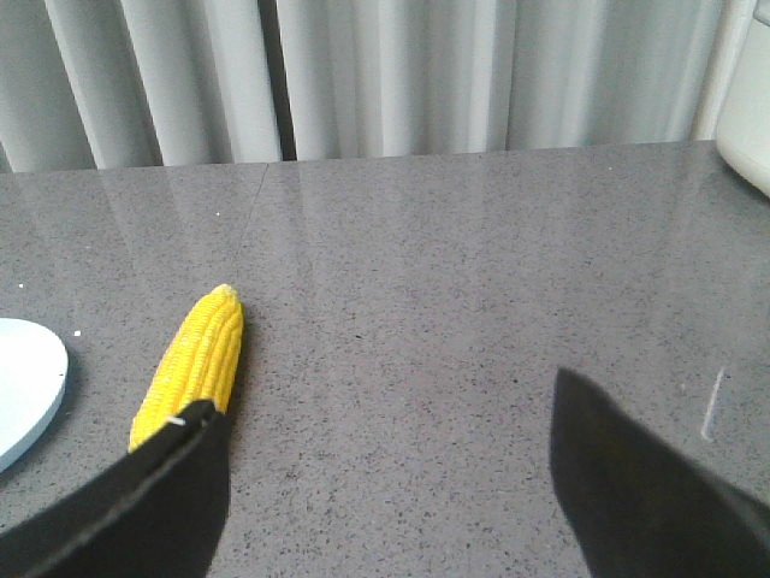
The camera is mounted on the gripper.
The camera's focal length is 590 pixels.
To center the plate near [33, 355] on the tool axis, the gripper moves 26.6 centimetres to the left and 14.3 centimetres down.
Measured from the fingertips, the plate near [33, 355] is 42.5 centimetres away.
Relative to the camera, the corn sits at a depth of 38.0 centimetres.
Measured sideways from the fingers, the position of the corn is 12.3 centimetres to the left.
